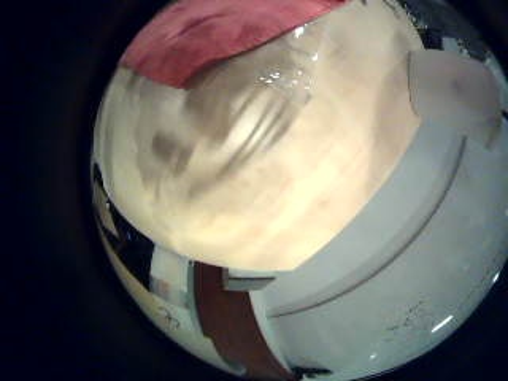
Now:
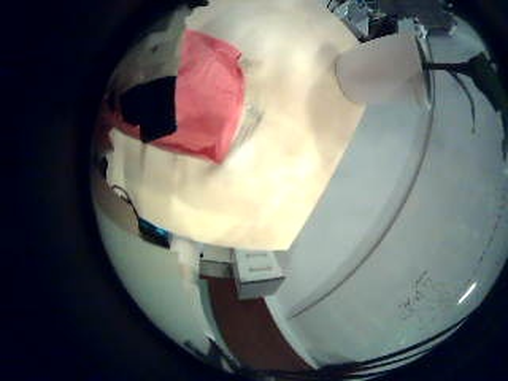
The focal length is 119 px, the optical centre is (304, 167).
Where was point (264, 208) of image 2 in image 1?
[279, 233]
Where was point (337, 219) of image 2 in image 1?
[344, 232]
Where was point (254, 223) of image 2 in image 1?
[261, 247]
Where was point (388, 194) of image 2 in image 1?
[405, 218]
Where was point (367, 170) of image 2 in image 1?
[389, 186]
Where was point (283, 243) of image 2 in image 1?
[289, 264]
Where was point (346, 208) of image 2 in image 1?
[357, 223]
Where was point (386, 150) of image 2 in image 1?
[413, 169]
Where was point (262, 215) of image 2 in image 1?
[274, 239]
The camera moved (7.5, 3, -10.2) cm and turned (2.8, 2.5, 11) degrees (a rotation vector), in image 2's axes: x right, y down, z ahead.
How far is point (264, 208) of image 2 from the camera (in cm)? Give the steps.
In image 1: (279, 233)
Lens distortion: too large to triangulate
Depth by eye ≈ 29.0 cm
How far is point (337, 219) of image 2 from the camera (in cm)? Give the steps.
In image 1: (344, 232)
Lens distortion: too large to triangulate
Depth by eye ≈ 78.2 cm
